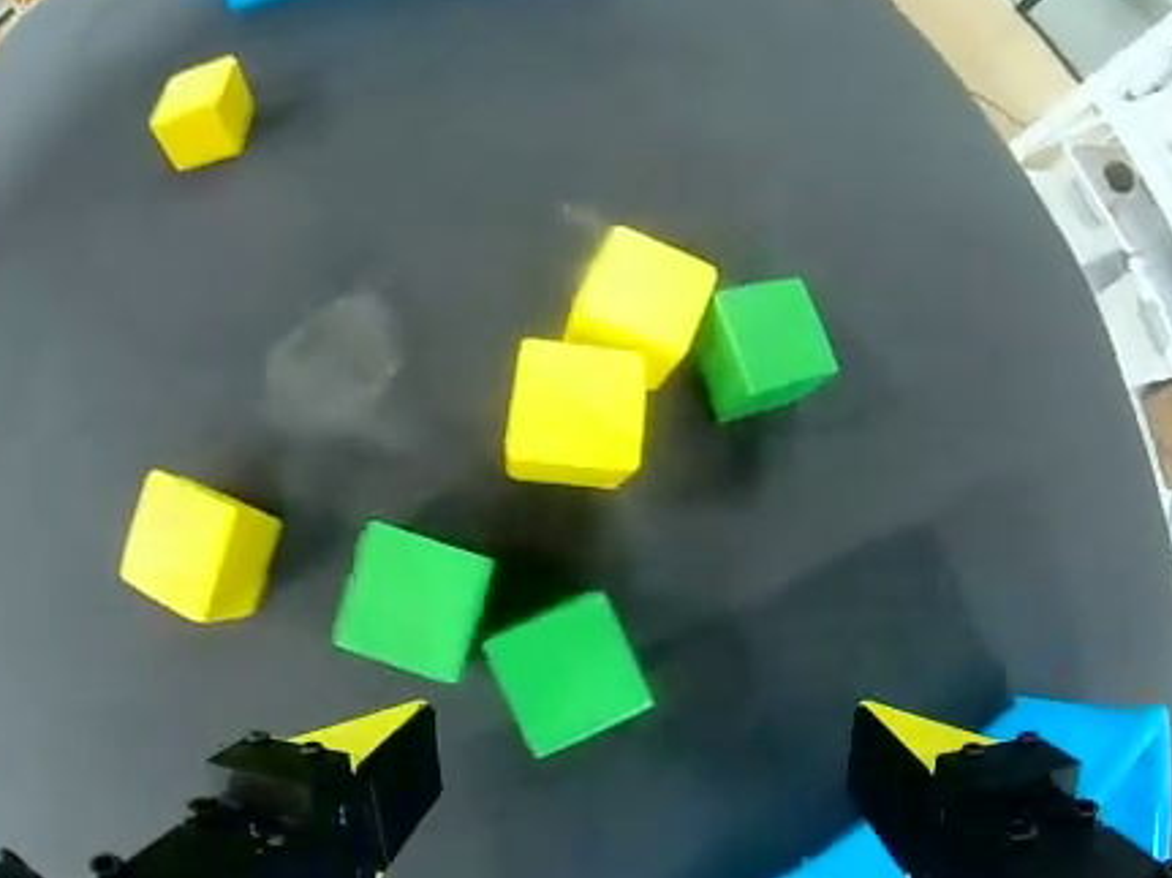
Input: Estimate the green plastic cube near (566, 670)'s real width, not how big it looks in the image.
Output: 1.2in
